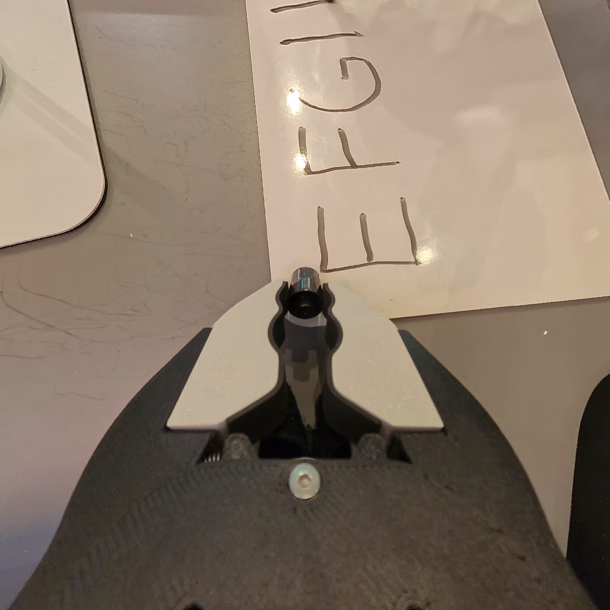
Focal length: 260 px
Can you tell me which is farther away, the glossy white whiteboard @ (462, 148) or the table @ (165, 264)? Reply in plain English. Of the glossy white whiteboard @ (462, 148) and the table @ (165, 264), the more remote from the camera is the glossy white whiteboard.
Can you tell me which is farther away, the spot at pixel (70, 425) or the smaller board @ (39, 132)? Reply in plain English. Of the spot at pixel (70, 425) and the smaller board @ (39, 132), the more remote from the camera is the smaller board @ (39, 132).
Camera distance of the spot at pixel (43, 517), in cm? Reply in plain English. The spot at pixel (43, 517) appears at a camera distance of 12.0 cm.
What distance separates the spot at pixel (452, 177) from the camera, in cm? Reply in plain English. In camera coordinates, the spot at pixel (452, 177) has a depth of 16.9 cm.
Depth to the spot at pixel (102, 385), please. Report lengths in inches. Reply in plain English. From where the picture was taken, the spot at pixel (102, 385) is about 5.2 in away.
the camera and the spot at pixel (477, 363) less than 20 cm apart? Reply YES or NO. YES
